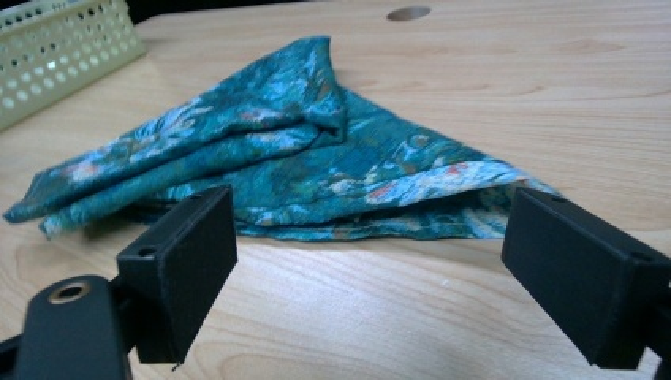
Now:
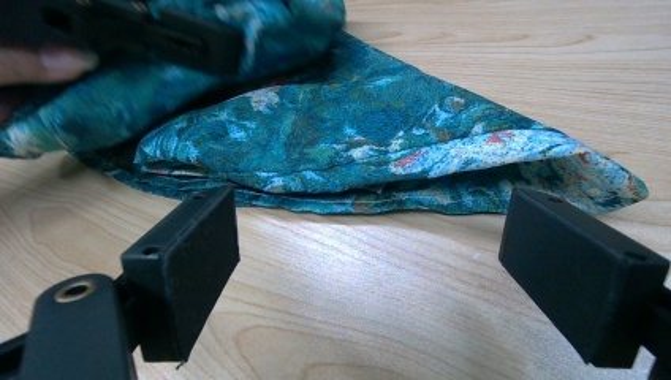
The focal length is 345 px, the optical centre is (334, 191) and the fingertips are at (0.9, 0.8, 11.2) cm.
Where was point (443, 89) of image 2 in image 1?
[411, 129]
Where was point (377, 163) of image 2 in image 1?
[354, 196]
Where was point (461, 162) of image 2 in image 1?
[425, 191]
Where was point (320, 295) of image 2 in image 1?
[301, 322]
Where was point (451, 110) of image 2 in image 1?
[417, 146]
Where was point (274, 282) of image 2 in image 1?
[258, 312]
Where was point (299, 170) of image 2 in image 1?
[287, 203]
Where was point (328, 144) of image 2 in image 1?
[313, 182]
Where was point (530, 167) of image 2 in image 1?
[488, 195]
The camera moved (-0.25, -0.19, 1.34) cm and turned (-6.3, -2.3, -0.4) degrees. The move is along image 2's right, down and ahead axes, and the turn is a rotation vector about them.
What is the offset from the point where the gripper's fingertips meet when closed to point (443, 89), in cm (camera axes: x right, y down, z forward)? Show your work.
In image 1: (411, 129)
Lens distortion: small
Without the rotation = (411, 129) rotated by (6.3, 2.3, 0.4) degrees = (429, 89)
Disparity in x = 429 - 443 = -14 px
Pixels from centre = 429 - 334 = 95 px
Depth = (focal length * move right - pixels from centre * move ahead) / disparity = (345 * (-0.25) - 95 * 1.34) / (-14) = (-86.25 - 127.3) / (-14) = -213.55 / (-14) = 15.3 cm
Right of the camera = (x - centre x) * depth / focal length = (443 - 334) * 15.3 / 345 = 4.8 cm
Down from the camera = (y - centre y) * depth / focal length = (89 - 191) * 15.3 / 345 = -4.5 cm
From the fingertips = (right, down, depth) - fingertips = (4.8, -4.5, 15.3) - (0.9, 0.8, 11.2) = (3.9, -5.3, 4.1) cm
Would closing now pinch that exact spot? no
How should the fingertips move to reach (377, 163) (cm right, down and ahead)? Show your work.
In image 1: (354, 196)
Lens distortion: small
Without the rotation = (354, 196) rotated by (6.3, 2.3, 0.4) degrees = (368, 158)
Disparity in x = 368 - 377 = -9 px, too small to triangulate
Depth by eye ~ 13.8 cm
Right of the camera = (x - centre x) * depth / focal length = (377 - 334) * 13.8 / 345 = 1.7 cm
Down from the camera = (y - centre y) * depth / focal length = (163 - 191) * 13.8 / 345 = -1.1 cm
From the fingertips = (right, down, depth) - fingertips = (1.7, -1.1, 13.8) - (0.9, 0.8, 11.2) = (0.8, -1.9, 2.6) cm
Would closing now pinch that exact spot? no
